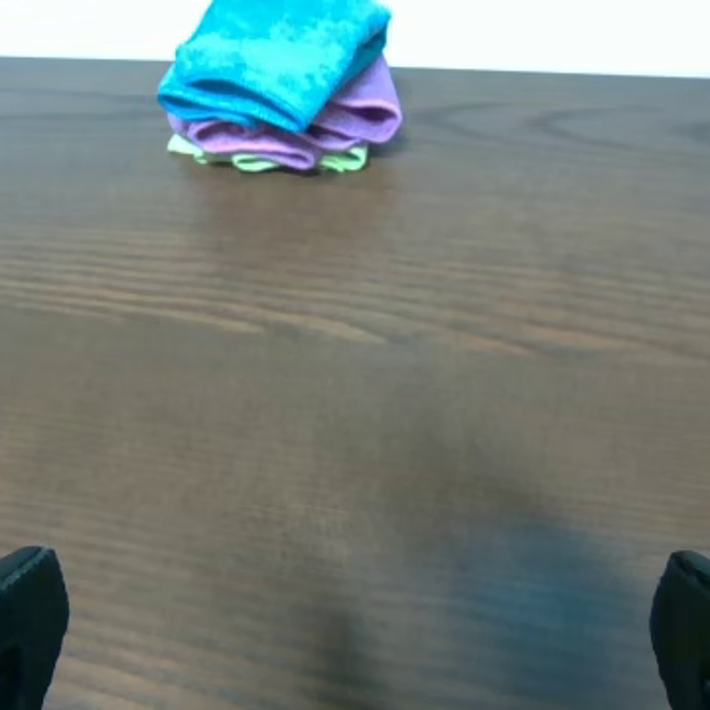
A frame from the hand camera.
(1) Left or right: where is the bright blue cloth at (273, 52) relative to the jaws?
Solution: left
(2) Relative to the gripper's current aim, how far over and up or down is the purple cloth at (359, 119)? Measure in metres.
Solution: 0.004 to the right, then 0.027 up
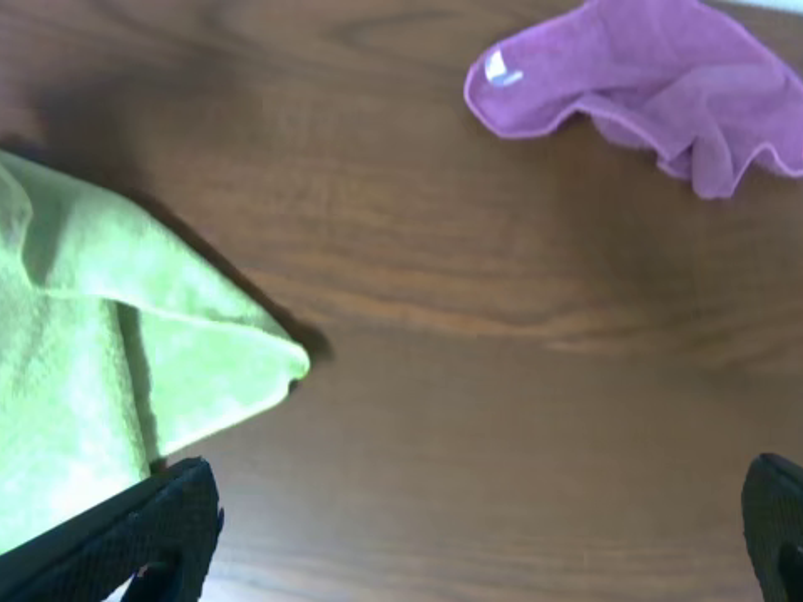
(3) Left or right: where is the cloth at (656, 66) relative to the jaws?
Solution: right
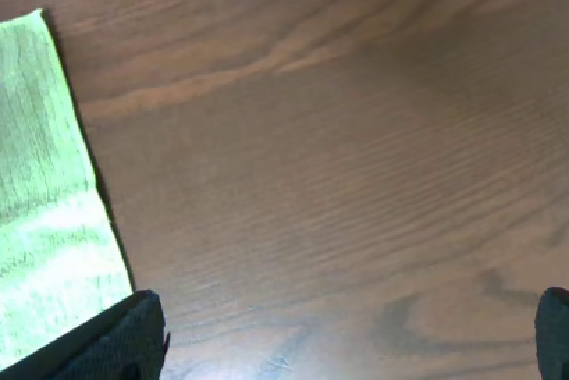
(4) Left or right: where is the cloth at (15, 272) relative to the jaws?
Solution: left
